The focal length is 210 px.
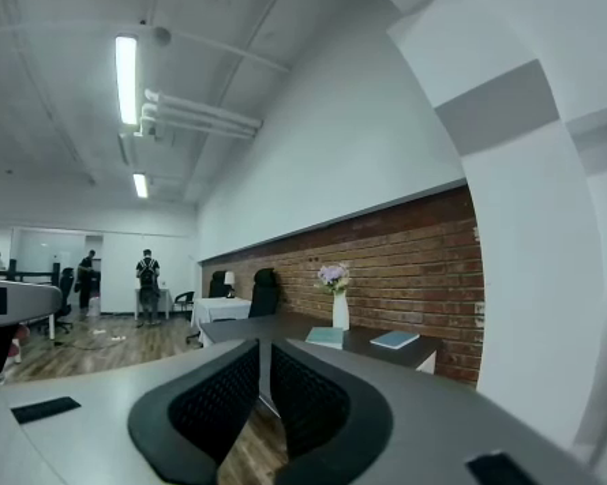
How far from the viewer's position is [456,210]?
0.835m

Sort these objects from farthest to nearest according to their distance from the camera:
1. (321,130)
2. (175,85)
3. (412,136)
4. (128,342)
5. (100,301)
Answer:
(100,301) → (128,342) → (175,85) → (321,130) → (412,136)

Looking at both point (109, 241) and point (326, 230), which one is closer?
point (326, 230)

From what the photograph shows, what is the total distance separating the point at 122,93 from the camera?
1.202 meters

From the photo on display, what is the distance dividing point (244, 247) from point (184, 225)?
335.1cm

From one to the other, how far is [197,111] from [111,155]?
247.7 centimetres

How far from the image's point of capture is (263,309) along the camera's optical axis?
178.5cm

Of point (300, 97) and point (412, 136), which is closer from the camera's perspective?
point (412, 136)

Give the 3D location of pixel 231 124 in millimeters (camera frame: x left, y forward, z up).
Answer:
(760, 1970, 1312)

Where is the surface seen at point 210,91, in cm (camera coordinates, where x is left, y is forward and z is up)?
(103.1, 192.4, 180.1)

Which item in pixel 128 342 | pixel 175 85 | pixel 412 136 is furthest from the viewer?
pixel 128 342

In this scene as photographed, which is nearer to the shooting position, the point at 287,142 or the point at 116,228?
the point at 287,142

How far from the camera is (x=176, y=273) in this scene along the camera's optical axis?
4349 millimetres

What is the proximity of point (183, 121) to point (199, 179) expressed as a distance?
81.98 inches

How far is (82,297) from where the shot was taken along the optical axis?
2.922 meters

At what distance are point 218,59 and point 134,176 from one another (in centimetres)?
248.5

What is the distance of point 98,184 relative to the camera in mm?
3236

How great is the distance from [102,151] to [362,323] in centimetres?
450.6

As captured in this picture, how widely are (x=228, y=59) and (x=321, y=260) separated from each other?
2.171 m

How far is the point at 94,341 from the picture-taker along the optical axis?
1.892m

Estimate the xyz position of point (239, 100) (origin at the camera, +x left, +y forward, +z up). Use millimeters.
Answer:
(688, 2001, 1661)

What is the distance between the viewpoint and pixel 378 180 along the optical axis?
1007 mm

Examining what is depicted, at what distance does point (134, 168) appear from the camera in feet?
8.006
